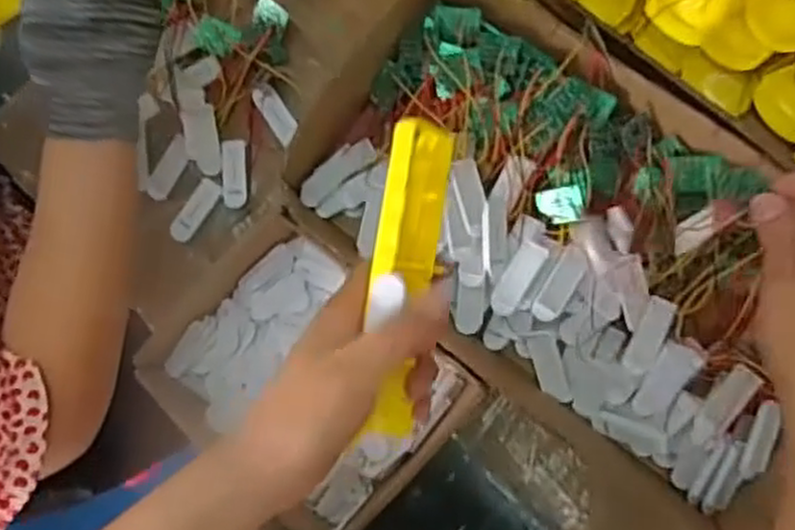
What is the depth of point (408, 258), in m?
0.38
